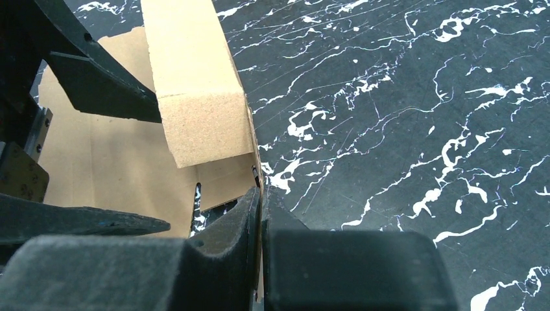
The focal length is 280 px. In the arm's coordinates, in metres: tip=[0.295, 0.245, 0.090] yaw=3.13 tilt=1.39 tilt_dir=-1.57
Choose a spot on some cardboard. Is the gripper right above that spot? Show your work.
Cardboard: pixel (107, 161)
Where the gripper would land: (273, 230)
Error right in the picture: about -0.151 m
Error up in the picture: about 0.068 m
Picture right, in the arm's axes = (cos(yaw), sin(yaw)) = (cos(3.13), sin(3.13)) = (-1.000, 0.012)
Picture up, in the arm's axes = (-sin(yaw), cos(yaw)) = (-0.012, -1.000)
Move = error right * picture right + error up * picture up = -0.151 * (-1.000, 0.012) + 0.068 * (-0.012, -1.000) = (0.150, -0.070) m
Goal = tip + move = (0.295, 0.245) + (0.150, -0.070) = (0.445, 0.175) m
Distance to move = sqrt(0.150^2 + (-0.070)^2) = 0.166 m
Lined up (within 0.02 m)? 0.166 >= 0.02, so no
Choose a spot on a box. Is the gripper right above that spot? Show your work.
Box: pixel (126, 165)
Where the gripper would land: (273, 230)
Error right in the picture: about -0.131 m
Error up in the picture: about 0.062 m
Picture right, in the arm's axes = (cos(yaw), sin(yaw)) = (cos(3.13), sin(3.13)) = (-1.000, 0.012)
Picture up, in the arm's axes = (-sin(yaw), cos(yaw)) = (-0.012, -1.000)
Move = error right * picture right + error up * picture up = -0.131 * (-1.000, 0.012) + 0.062 * (-0.012, -1.000) = (0.130, -0.064) m
Goal = tip + move = (0.295, 0.245) + (0.130, -0.064) = (0.425, 0.181) m
Distance to move = sqrt(0.130^2 + (-0.064)^2) = 0.145 m
Lined up (within 0.02 m)? 0.145 >= 0.02, so no
